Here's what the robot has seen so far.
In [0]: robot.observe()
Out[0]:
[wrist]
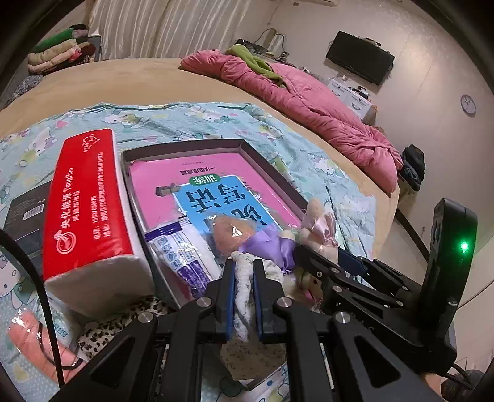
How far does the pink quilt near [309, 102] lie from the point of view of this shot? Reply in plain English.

About 70.3 cm.

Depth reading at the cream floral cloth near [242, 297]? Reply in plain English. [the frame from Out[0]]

It's roughly 9.8 cm from the lens.

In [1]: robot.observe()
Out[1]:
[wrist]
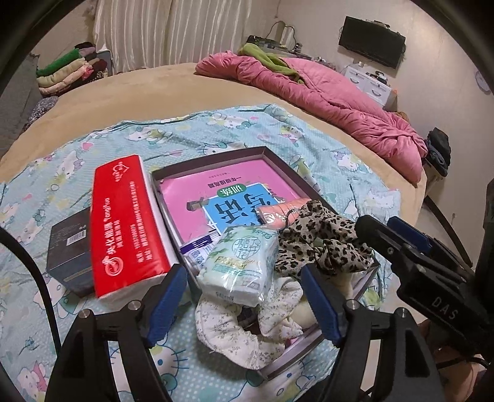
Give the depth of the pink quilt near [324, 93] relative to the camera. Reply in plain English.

Approximately 67.6 cm.

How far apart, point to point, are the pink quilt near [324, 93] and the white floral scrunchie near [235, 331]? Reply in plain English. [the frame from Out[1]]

Approximately 92.6 cm.

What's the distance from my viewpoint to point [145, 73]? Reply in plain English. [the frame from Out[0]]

Estimated at 61.8 cm.

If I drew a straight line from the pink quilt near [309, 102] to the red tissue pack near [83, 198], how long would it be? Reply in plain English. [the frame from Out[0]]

About 87.7 cm.

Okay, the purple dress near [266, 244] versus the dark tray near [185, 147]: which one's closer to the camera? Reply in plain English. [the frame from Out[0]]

The closer one is the purple dress.

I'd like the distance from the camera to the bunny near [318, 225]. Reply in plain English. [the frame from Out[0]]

16.5 cm from the camera.

